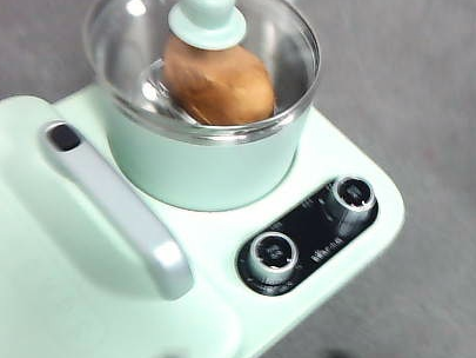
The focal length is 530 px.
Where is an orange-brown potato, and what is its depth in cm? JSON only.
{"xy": [222, 86], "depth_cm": 36.5}
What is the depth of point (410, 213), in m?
0.494
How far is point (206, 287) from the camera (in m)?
0.347
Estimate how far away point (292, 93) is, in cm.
39.3
